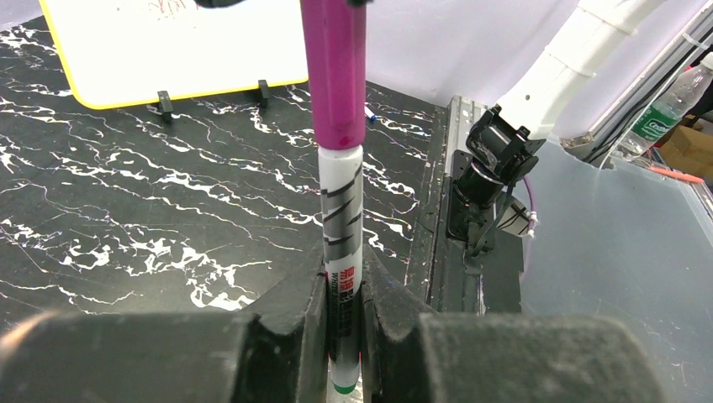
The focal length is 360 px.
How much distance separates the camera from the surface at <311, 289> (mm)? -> About 93 millimetres
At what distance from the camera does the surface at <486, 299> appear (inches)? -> About 17.6 inches
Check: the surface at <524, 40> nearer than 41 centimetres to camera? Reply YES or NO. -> NO
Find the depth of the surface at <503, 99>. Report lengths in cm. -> About 45.5 centimetres
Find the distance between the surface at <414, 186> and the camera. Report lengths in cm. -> About 55.5 centimetres
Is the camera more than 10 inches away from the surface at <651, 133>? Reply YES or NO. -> YES
